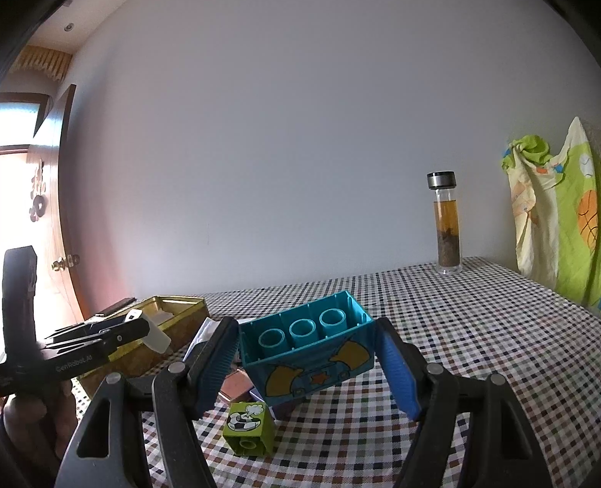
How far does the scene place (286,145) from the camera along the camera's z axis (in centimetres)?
53.2

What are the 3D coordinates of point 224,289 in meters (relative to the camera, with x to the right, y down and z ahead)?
(-0.213, 0.125, 0.622)

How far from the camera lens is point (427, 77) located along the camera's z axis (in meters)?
0.44

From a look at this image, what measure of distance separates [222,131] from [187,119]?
0.14 metres

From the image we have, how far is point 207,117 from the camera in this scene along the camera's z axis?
55.4 centimetres

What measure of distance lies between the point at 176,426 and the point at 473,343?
284 millimetres

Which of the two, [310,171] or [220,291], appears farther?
[220,291]

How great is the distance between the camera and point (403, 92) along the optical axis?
461 mm

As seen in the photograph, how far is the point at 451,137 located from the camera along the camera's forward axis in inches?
17.97

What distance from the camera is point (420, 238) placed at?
1.673 feet

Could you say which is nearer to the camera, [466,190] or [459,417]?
[459,417]

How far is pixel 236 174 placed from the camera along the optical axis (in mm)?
564

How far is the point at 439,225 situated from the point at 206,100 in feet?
2.24

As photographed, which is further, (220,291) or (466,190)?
(220,291)

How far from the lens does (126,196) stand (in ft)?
2.12

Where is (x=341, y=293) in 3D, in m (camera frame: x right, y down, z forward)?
(0.022, 0.026, 0.123)

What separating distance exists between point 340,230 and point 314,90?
0.36 metres

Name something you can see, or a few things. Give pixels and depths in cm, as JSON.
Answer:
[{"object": "teal toy brick", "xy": [307, 353], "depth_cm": 9.4}, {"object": "checked tablecloth", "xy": [474, 339], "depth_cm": 20.0}]
